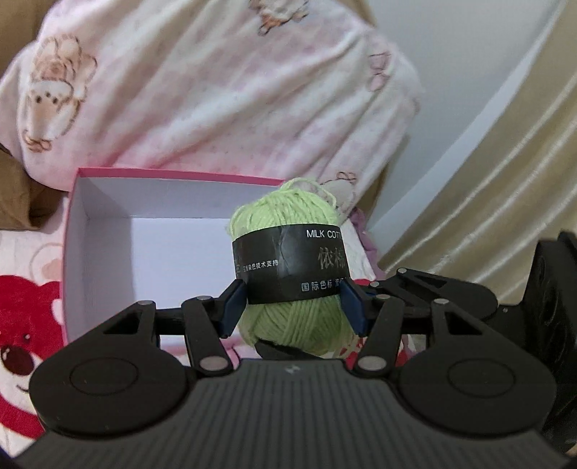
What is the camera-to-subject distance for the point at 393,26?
438 mm

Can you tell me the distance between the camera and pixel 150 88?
0.250 m

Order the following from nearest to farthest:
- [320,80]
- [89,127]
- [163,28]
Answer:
[163,28] < [89,127] < [320,80]

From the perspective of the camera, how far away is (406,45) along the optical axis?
48.5 cm

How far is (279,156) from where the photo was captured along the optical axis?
0.397m

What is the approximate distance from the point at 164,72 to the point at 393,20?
0.485 meters

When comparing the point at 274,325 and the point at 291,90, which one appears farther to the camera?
the point at 291,90

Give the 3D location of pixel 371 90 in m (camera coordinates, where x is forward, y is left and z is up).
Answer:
(0.373, -0.125, 0.212)

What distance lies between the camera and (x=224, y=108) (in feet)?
1.022

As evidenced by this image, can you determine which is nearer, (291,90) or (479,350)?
(479,350)

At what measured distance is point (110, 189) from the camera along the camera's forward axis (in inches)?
10.84

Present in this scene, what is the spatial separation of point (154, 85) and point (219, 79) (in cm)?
8.0

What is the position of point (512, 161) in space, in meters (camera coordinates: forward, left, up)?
(0.517, -0.578, 0.167)

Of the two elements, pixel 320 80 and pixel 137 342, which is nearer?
pixel 137 342

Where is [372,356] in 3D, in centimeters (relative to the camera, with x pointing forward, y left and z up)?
(6.3, -2.1, -3.4)

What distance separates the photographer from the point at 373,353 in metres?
0.064

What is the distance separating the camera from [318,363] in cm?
6.3

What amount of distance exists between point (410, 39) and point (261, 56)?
425 mm

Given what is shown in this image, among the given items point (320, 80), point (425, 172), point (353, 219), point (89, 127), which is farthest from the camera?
point (425, 172)

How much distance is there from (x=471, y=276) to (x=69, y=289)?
869mm

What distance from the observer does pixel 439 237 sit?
0.695 meters

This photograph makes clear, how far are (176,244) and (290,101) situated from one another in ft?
0.845

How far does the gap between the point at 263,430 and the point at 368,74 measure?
433 mm
